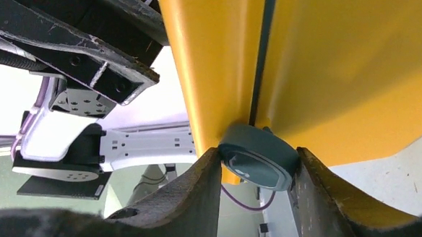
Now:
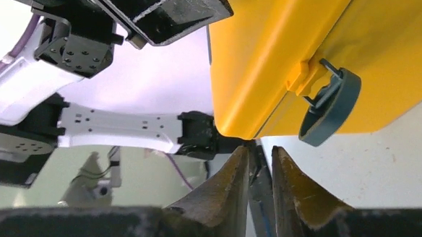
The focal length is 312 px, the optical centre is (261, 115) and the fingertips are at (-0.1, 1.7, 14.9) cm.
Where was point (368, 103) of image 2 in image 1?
[376, 132]
